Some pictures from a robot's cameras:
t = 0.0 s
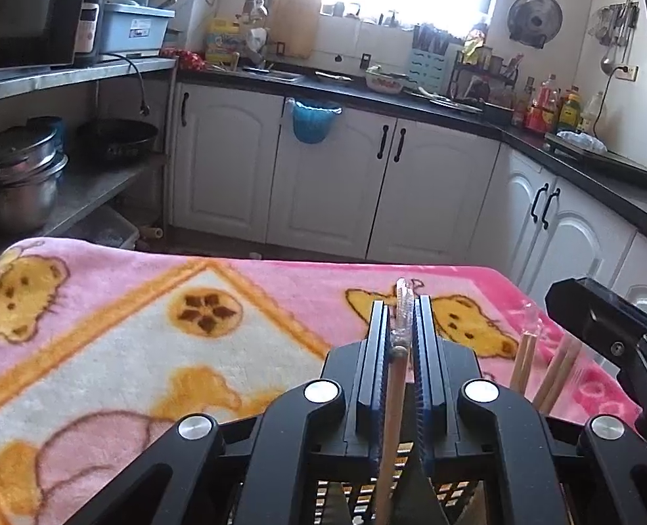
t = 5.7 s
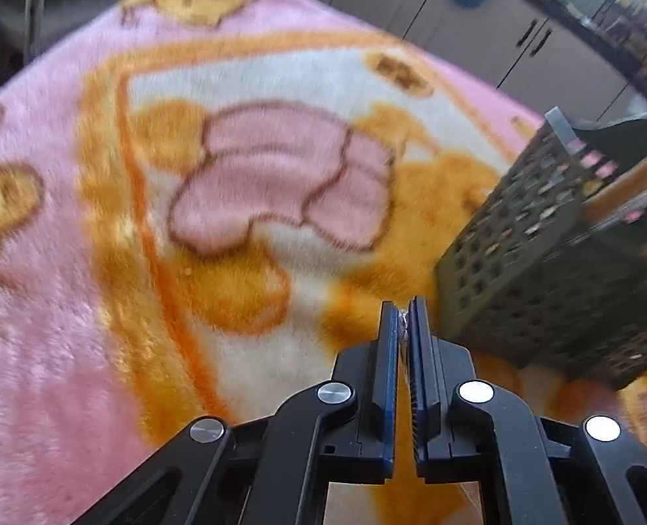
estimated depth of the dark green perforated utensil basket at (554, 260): 6.1 inches.
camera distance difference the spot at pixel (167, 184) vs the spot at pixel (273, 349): 1.2 inches.
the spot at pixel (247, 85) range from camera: 11.6 inches.
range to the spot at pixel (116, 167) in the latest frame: 8.0 inches.
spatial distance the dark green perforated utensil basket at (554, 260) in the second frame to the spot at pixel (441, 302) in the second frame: 3.3 inches.
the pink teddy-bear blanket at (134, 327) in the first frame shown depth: 16.3 inches.
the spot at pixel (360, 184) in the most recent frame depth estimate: 10.7 inches.
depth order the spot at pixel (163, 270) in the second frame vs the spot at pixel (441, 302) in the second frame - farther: The spot at pixel (441, 302) in the second frame.
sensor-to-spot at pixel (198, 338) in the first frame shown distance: 16.6 inches.
